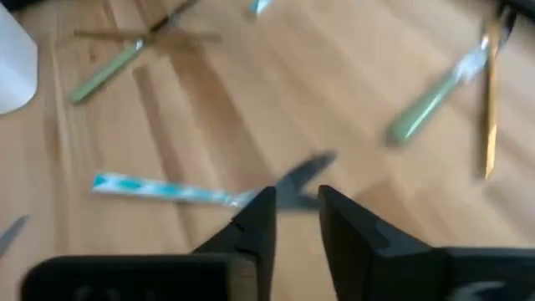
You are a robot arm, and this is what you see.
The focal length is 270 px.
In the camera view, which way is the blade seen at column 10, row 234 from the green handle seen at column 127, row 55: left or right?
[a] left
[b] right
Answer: a
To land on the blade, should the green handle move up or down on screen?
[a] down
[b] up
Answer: a
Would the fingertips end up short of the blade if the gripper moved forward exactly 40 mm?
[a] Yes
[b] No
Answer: a
